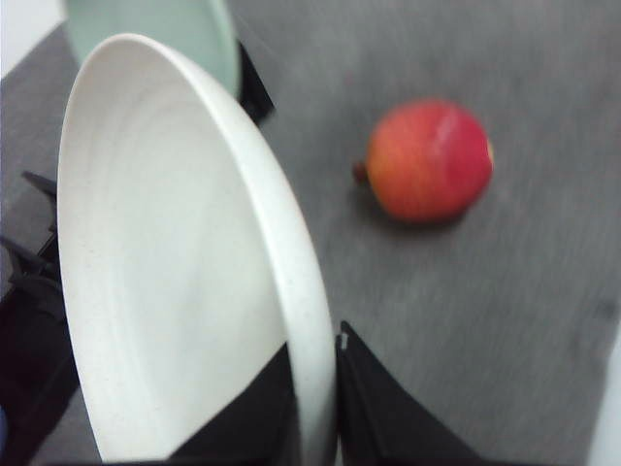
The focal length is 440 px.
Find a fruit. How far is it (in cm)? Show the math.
Pixel: (428, 167)
Edge pixels: (382, 205), (471, 116)
Span in the image = sqrt((471 - 382)^2 + (205 - 116)^2) = 126 px
True span: about 7.8 cm
Depth = focal length * true span / span in the image = 440 * 7.8 / 126 = 27.2 cm
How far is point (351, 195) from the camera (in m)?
0.35
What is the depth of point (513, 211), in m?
0.30
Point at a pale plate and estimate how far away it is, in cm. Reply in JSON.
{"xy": [188, 261], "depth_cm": 18.3}
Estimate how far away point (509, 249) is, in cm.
28.7
